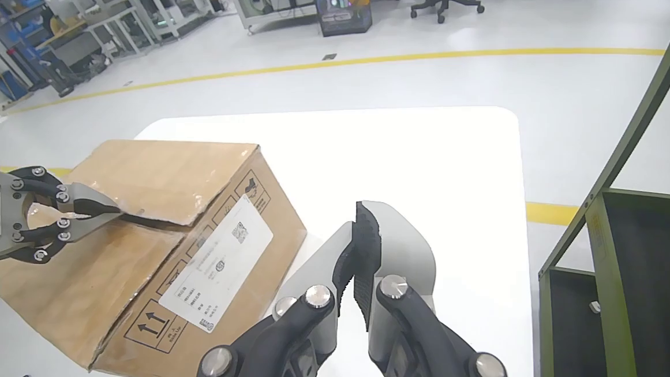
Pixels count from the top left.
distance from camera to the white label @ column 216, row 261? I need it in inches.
Roughly 11.0 inches.
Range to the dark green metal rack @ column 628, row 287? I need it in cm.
43.3 centimeters from the camera.
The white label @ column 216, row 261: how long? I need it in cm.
Looks like 12.9 centimeters.
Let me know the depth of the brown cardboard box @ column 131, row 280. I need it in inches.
That's 8.7 inches.
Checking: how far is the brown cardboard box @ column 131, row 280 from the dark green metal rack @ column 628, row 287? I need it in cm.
Estimated: 68.1 centimeters.
